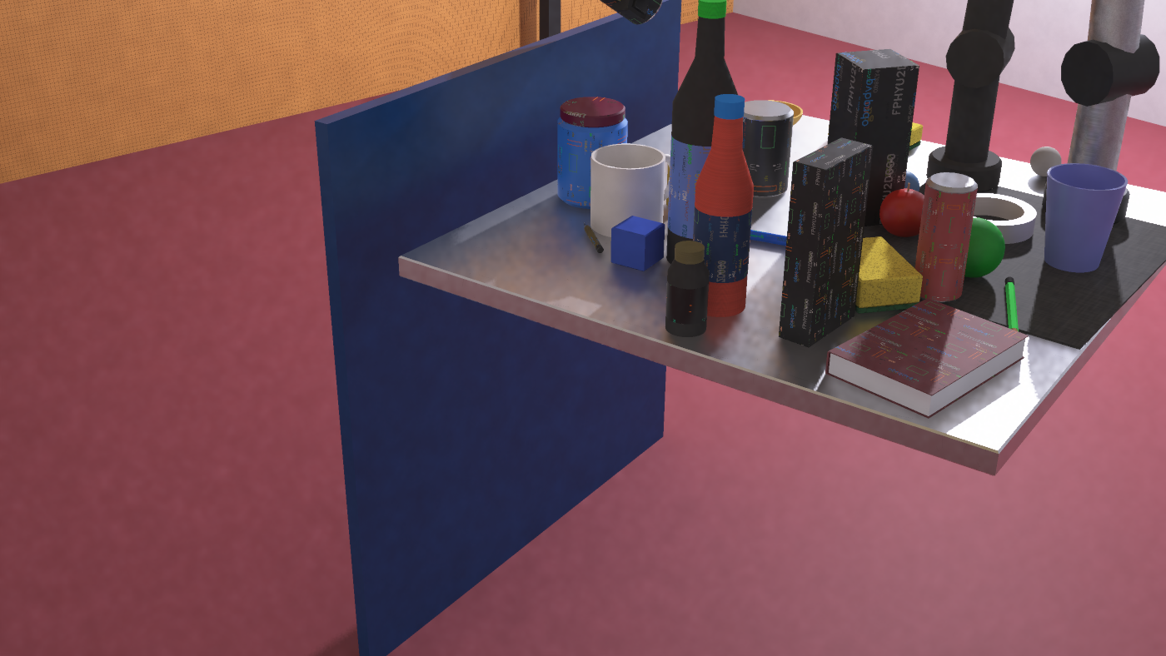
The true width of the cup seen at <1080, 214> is 7 centimeters.
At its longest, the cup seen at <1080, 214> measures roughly 13 centimeters.
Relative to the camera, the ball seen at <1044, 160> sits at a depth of 182 centimeters.
